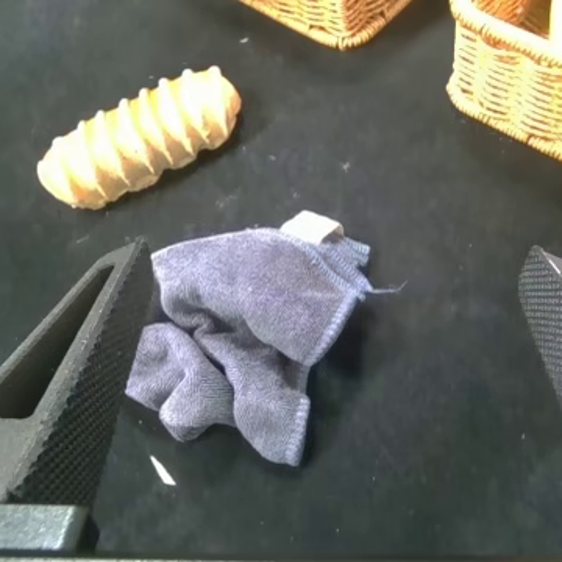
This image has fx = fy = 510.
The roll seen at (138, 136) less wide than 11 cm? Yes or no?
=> Yes
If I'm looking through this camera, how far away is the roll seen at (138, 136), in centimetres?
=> 33.3 cm
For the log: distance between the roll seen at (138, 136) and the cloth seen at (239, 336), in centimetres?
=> 16.6 cm
